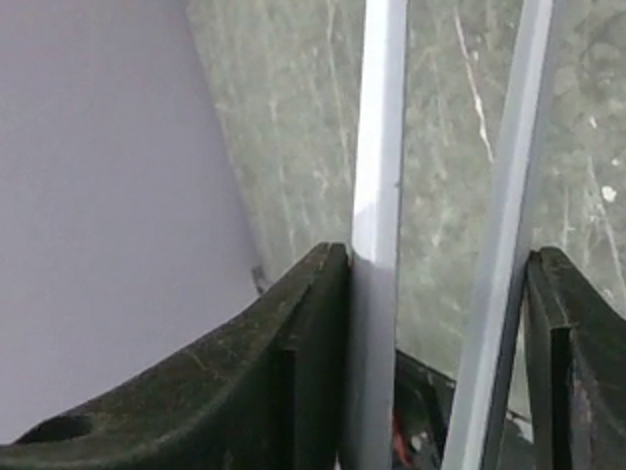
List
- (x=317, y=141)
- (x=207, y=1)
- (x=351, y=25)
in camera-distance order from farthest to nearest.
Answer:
(x=207, y=1), (x=317, y=141), (x=351, y=25)

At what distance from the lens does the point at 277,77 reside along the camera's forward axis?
2.168 ft

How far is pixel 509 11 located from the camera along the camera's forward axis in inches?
13.61

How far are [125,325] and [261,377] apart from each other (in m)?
0.81

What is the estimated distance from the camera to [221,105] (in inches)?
33.33

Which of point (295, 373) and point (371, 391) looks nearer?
point (295, 373)

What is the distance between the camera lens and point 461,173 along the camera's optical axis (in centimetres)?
43.6

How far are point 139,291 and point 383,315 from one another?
30.33 inches

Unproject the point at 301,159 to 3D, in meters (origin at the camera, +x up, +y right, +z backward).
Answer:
(0.058, -0.007, -0.671)

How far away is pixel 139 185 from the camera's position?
34.45 inches

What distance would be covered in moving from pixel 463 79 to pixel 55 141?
0.54 meters

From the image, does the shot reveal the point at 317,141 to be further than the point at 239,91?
No

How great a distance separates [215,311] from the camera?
91.4cm

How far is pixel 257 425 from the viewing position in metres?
0.09

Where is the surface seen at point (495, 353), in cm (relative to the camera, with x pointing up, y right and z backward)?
(-1.8, 2.8, -13.5)

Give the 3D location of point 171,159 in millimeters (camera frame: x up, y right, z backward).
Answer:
(76, -134, -880)

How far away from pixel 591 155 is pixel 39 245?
0.64 m

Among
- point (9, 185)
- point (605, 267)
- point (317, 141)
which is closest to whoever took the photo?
point (605, 267)

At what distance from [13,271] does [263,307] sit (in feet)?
2.55

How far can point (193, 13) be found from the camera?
833mm

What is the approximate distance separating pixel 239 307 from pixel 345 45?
1.483ft

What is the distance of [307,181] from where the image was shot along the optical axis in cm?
67.5

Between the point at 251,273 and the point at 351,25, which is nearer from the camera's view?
the point at 351,25
